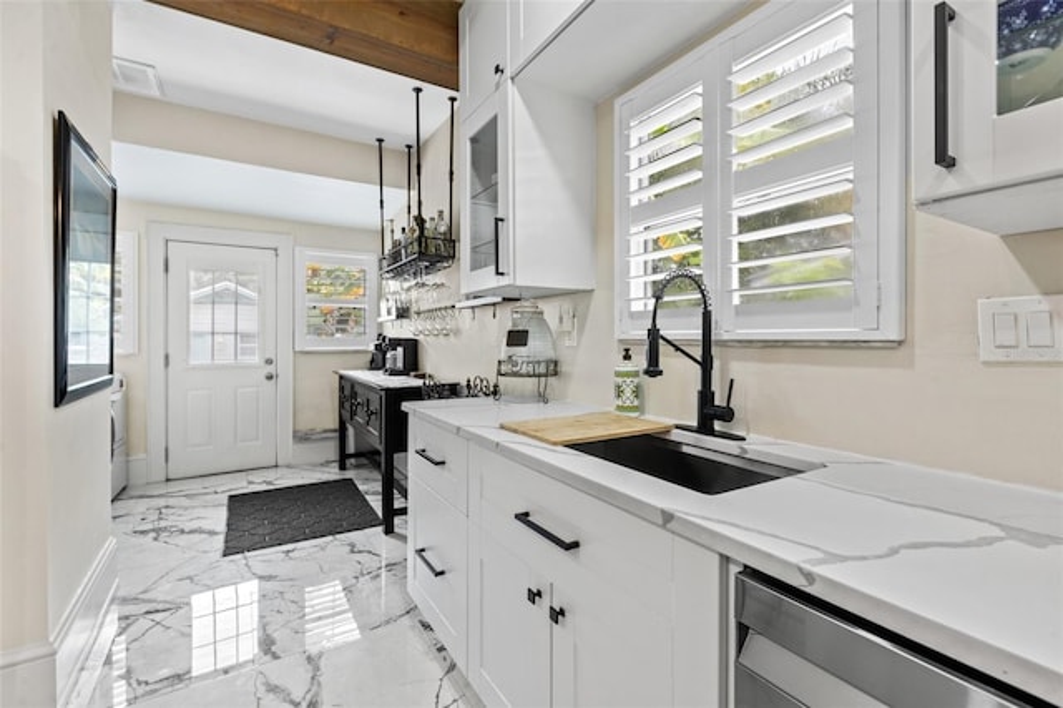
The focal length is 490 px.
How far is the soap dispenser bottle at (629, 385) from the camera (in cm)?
175.0
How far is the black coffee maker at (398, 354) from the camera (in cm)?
386.9
